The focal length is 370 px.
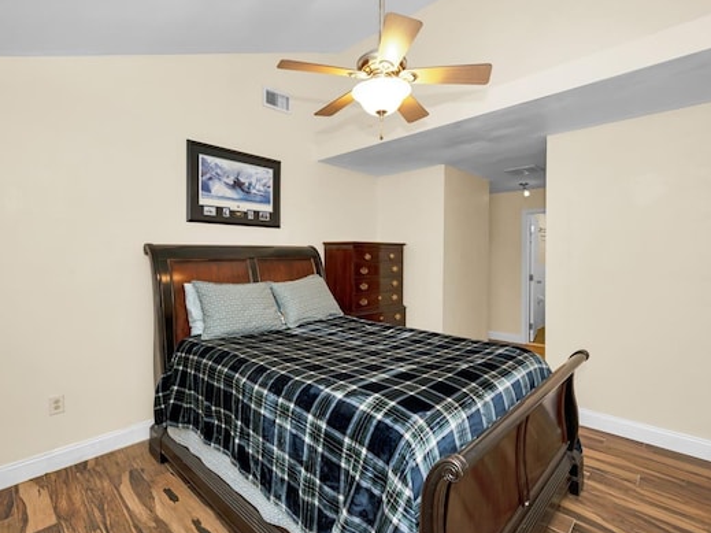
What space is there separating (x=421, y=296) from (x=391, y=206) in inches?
46.8

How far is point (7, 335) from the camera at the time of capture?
2.11 m

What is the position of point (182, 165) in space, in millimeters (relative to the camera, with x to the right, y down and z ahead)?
(-1350, -792, 2872)

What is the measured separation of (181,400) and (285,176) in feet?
7.29

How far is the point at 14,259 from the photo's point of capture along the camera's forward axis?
6.98 ft

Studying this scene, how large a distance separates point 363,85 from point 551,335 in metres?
2.62

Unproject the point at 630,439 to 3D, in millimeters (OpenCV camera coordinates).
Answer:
(2042, 1281, 2754)

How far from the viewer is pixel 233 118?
3.18m

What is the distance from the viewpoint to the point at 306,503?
1.41 m

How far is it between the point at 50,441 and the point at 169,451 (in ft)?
2.46

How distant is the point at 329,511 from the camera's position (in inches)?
51.9

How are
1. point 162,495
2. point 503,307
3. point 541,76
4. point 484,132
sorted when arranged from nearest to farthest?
point 162,495, point 541,76, point 484,132, point 503,307

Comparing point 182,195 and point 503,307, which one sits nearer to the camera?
point 182,195

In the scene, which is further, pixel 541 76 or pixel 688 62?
pixel 541 76

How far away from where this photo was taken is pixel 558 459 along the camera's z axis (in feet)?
6.30

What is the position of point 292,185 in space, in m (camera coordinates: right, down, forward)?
(-0.63, -0.81, 3.68)

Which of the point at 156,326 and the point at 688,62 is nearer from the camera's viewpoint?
the point at 688,62

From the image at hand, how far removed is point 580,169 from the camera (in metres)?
3.04

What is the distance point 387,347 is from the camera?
223 centimetres

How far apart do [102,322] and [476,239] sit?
13.5ft

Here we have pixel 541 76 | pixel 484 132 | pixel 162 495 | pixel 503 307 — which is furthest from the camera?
pixel 503 307

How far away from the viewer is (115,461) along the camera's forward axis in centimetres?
238

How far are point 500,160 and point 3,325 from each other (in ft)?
14.2
